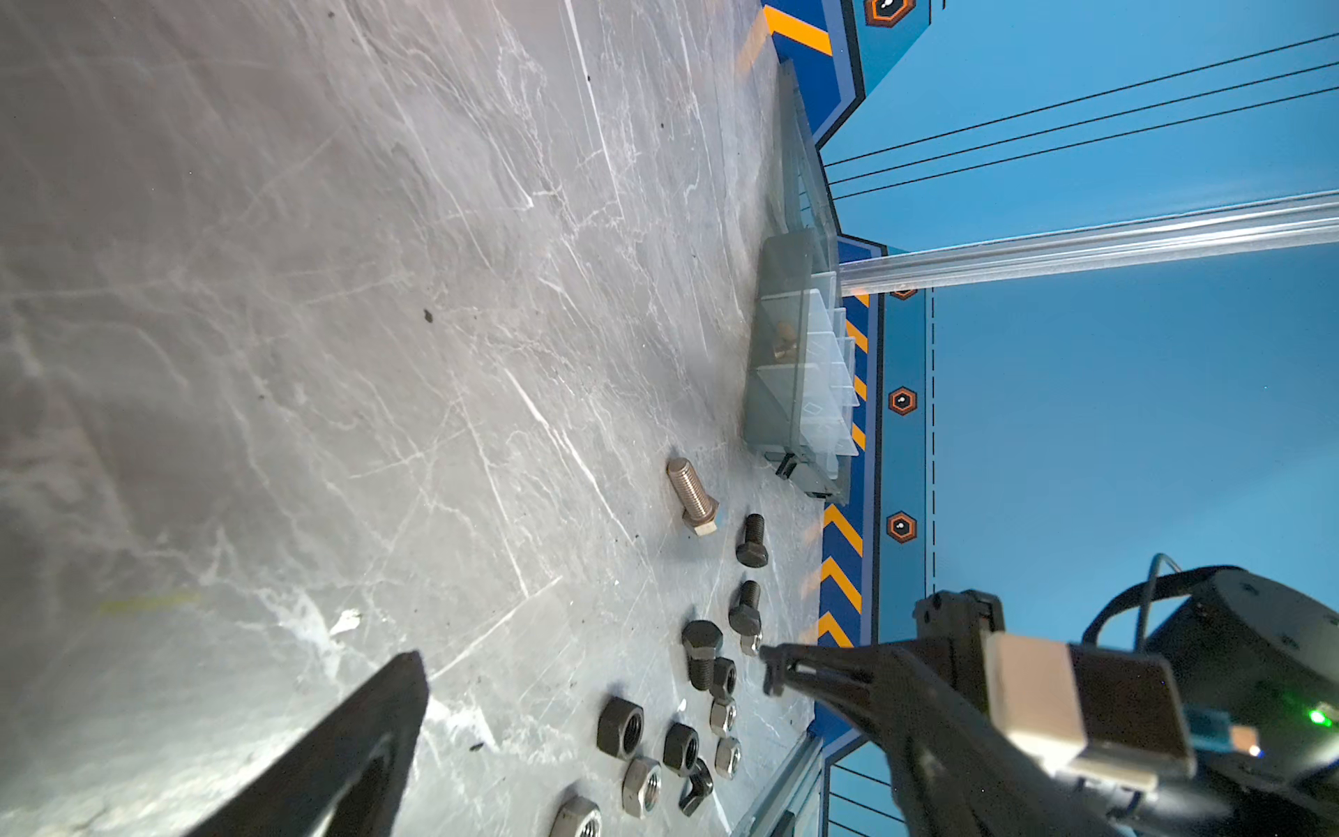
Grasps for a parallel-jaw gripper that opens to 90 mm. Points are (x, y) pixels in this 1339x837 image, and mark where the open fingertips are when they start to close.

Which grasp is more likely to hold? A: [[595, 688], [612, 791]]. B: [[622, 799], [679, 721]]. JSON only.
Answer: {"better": "A", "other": "misses"}

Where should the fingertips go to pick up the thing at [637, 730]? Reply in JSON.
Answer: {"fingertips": [[598, 781], [630, 676]]}

